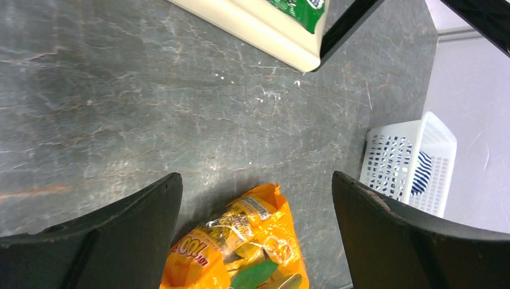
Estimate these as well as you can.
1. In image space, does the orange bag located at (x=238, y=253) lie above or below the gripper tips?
below
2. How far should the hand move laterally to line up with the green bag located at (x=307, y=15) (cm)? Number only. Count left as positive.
-5.7
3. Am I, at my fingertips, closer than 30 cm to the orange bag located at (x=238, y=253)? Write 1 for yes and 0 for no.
1
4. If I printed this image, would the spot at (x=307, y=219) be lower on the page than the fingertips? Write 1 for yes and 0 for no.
1
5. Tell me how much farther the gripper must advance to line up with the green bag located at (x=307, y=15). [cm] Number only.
21.7
